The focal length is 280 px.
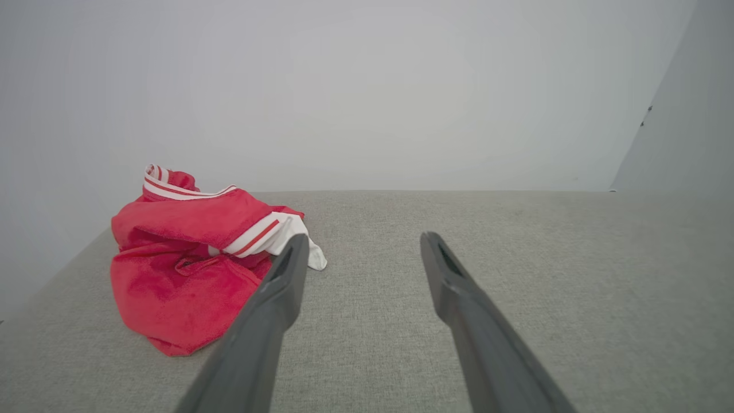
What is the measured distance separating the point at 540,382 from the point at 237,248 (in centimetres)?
23.7

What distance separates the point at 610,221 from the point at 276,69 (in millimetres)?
567

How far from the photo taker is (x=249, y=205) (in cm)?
26.5

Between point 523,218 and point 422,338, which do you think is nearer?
point 422,338

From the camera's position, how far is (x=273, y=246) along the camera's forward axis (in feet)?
0.889

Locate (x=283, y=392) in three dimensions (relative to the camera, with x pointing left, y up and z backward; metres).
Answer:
(0.057, -0.137, -0.195)

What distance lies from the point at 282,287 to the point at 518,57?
2.030 feet

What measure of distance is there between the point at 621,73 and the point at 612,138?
0.147m

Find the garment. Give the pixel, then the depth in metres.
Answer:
[188, 269], 0.265 metres

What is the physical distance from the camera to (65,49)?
43.9cm

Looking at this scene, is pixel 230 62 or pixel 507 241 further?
pixel 230 62

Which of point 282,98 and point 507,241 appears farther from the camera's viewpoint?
point 282,98

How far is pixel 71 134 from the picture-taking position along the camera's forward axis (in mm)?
509

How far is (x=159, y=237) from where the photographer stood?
0.247m

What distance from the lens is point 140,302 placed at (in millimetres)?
211

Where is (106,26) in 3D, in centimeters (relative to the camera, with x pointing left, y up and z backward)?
(41.7, 27.5, -43.1)

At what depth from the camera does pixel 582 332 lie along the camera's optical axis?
0.232 m

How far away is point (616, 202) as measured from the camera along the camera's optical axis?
1.400 feet
